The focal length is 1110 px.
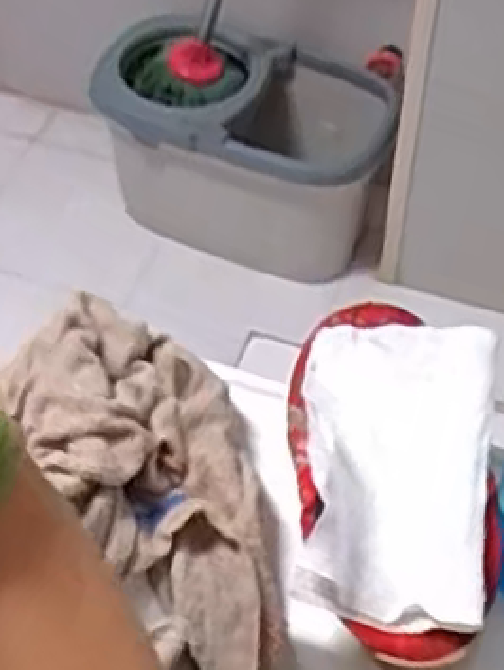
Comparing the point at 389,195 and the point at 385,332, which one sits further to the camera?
the point at 389,195

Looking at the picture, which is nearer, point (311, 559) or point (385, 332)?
point (311, 559)

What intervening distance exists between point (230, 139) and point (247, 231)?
0.162 m

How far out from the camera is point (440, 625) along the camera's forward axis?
43.3 centimetres

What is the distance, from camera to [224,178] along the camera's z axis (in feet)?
5.150

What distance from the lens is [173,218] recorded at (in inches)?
68.90

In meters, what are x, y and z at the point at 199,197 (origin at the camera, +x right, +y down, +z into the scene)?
(-0.074, -0.198, 1.650)

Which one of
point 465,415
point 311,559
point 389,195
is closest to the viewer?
point 311,559

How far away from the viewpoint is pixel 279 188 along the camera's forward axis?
60.57 inches

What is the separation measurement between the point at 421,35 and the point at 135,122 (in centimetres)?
40.8

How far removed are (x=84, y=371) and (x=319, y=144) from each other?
1305mm

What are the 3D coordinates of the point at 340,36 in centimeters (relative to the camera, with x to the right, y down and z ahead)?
(13.4, -44.7, 171.1)

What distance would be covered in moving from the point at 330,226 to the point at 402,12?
335 mm

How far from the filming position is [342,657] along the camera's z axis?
46.4 cm

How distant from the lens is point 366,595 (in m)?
0.448

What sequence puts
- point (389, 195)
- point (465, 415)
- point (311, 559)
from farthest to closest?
1. point (389, 195)
2. point (465, 415)
3. point (311, 559)

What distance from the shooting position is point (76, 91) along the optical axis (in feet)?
6.147

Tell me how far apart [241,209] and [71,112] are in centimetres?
42.8

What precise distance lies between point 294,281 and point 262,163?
220 mm

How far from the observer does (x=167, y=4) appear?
172.6cm

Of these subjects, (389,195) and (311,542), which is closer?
(311,542)

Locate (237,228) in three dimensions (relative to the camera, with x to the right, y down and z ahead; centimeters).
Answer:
(-2.0, -15.7, 166.6)

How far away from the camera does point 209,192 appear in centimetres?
161.9
